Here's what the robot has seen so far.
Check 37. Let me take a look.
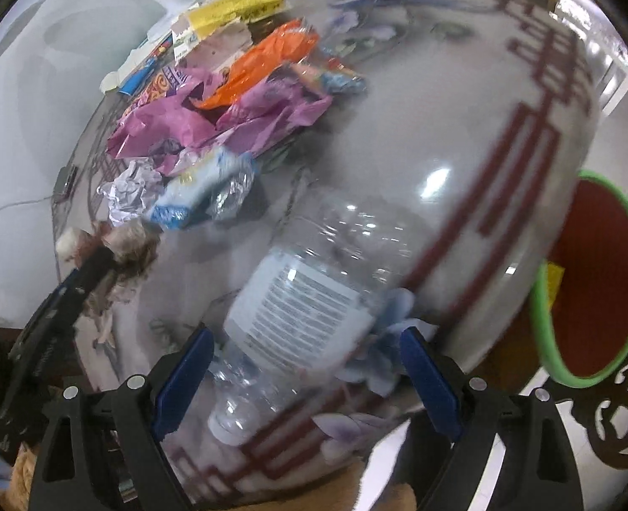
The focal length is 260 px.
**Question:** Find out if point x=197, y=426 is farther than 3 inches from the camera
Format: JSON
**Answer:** {"result": true}

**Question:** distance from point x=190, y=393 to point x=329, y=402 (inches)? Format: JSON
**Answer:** {"result_in": 3.8}

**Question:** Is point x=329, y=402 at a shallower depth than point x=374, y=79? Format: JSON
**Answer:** {"result": true}

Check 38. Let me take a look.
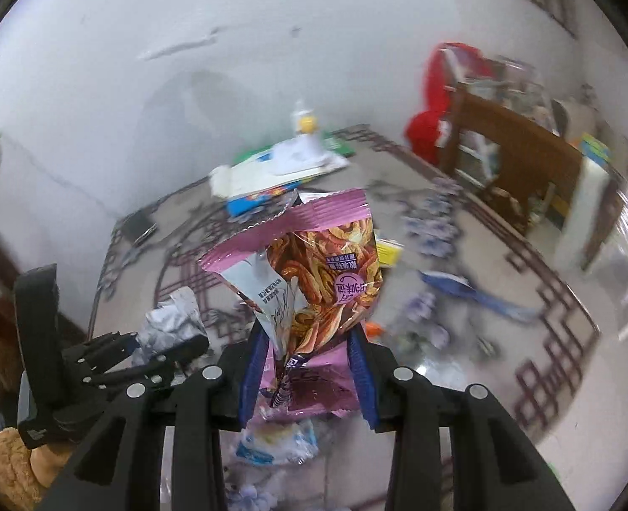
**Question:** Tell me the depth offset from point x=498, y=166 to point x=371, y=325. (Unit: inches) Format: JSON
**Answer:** {"result_in": -6.1}

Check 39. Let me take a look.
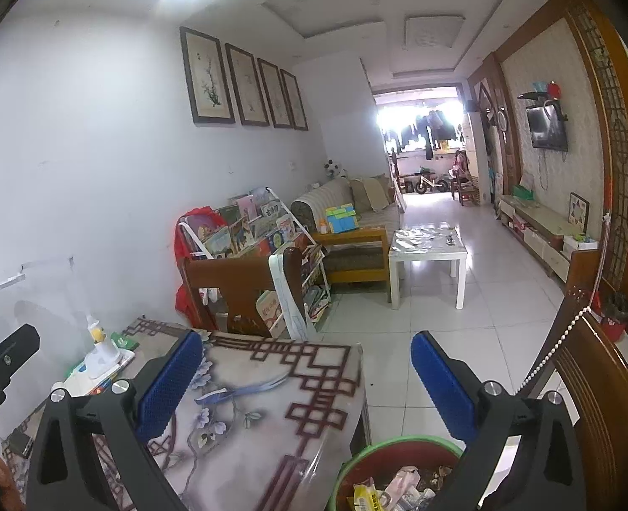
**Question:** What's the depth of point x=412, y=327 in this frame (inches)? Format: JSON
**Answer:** {"result_in": 63.6}

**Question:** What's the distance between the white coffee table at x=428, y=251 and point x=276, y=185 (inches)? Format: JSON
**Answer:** {"result_in": 52.1}

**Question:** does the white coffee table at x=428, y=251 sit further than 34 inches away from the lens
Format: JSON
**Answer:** {"result": true}

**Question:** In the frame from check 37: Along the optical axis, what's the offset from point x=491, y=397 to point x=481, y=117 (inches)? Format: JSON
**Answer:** {"result_in": 3.1}

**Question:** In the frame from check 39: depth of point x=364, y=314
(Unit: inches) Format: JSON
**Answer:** {"result_in": 74.5}

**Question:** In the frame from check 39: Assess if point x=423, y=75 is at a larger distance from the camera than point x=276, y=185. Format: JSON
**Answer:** {"result": true}

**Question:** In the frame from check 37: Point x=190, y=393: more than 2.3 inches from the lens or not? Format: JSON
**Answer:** {"result": true}

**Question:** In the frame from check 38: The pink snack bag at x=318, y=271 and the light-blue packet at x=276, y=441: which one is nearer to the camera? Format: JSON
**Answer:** {"result": "pink snack bag"}

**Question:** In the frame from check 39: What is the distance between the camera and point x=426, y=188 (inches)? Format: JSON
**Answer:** {"result_in": 212.0}

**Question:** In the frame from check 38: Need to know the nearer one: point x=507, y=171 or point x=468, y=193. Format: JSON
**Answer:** {"result": "point x=507, y=171"}

